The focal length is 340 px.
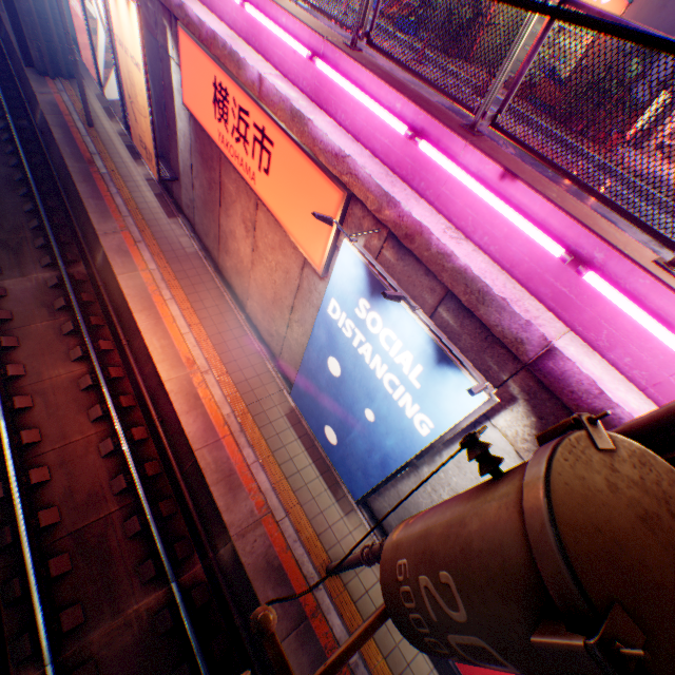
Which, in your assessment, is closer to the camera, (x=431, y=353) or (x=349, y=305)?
(x=431, y=353)

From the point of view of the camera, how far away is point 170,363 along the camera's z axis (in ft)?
28.9

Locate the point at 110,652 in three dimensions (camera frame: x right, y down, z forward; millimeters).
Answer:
(-4241, 5874, 6297)

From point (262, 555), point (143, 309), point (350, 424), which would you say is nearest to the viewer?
point (350, 424)

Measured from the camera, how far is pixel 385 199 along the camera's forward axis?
4.30 metres

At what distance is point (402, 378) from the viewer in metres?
4.38

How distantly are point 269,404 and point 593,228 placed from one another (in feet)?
24.9

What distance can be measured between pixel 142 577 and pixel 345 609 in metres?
4.24

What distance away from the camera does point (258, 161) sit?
6.62 metres

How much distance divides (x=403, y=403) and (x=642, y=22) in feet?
43.4

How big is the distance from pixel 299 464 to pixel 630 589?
7655mm

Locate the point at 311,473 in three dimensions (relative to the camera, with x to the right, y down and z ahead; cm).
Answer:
(-62, 324, 807)

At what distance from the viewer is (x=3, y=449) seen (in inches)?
301

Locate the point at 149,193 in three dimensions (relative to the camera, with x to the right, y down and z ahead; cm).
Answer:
(-710, -543, 1273)

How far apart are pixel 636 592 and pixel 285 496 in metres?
7.42

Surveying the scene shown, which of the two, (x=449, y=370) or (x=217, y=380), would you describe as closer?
(x=449, y=370)

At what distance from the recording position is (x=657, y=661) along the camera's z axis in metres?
0.93

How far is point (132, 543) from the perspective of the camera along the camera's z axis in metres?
7.34

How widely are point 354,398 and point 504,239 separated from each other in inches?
123

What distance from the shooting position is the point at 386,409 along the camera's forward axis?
4.88 metres

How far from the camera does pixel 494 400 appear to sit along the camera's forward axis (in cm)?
340

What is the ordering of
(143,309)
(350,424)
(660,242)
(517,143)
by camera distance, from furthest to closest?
1. (143,309)
2. (350,424)
3. (517,143)
4. (660,242)

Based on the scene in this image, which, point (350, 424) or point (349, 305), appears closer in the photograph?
point (349, 305)
